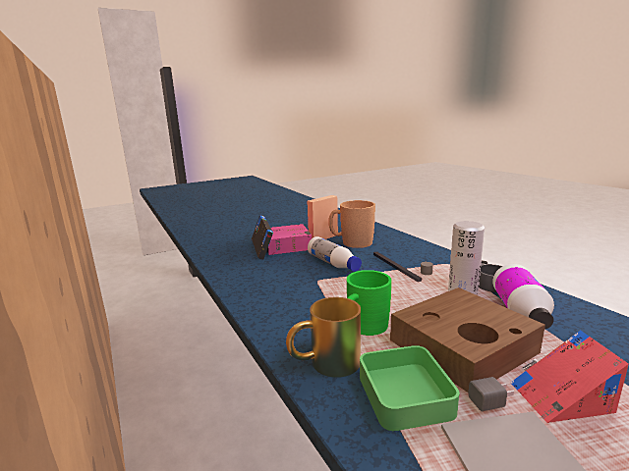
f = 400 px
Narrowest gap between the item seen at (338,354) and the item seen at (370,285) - 0.9cm
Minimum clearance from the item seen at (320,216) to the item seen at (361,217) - 2.7cm
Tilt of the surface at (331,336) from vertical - 0 degrees
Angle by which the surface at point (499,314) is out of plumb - 90 degrees
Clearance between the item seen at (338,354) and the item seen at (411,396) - 0.9cm
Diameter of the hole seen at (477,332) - 5.2cm
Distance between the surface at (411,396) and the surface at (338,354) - 10.2cm
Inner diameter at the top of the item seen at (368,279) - 6.2cm
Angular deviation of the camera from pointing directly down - 72 degrees
